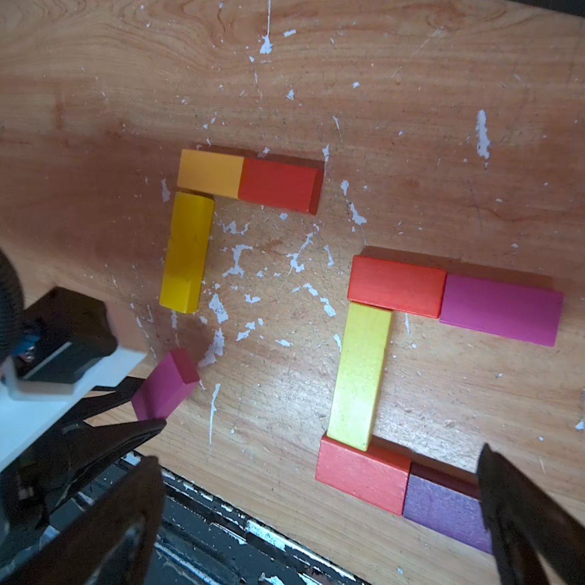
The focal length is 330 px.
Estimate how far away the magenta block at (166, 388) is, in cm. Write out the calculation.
True size ≈ 3.3 cm
Opposite edges: (149, 375), (182, 401)
Size in pixels = sqrt((182 - 149)^2 + (401 - 375)^2) = 42 px
Depth = focal length * true size / size in pixels = 330 * 3.3 / 42 = 25.9 cm
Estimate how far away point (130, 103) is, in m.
0.309
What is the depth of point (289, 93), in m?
0.250
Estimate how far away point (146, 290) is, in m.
0.304
